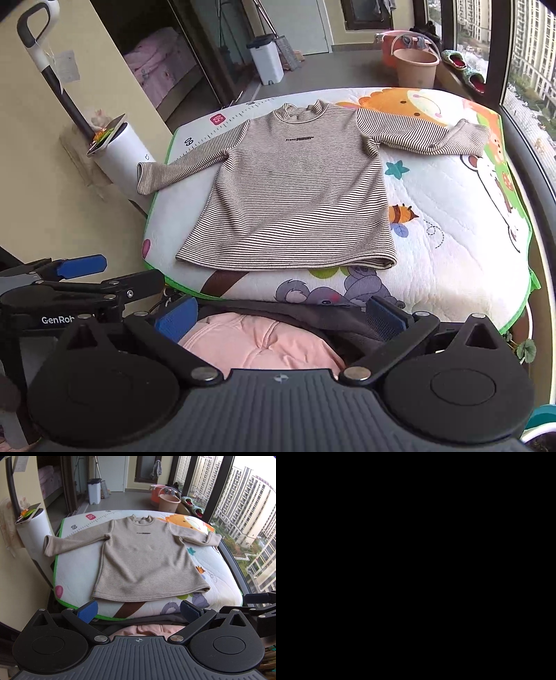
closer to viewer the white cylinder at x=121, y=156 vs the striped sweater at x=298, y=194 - The striped sweater.
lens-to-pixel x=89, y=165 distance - 554 mm.
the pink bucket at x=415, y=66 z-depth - 1108 mm.
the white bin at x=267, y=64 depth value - 1663 mm.
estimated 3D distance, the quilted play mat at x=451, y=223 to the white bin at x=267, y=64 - 1890 mm.
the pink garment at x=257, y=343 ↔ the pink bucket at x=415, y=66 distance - 1587 mm.
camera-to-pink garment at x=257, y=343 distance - 326 mm.
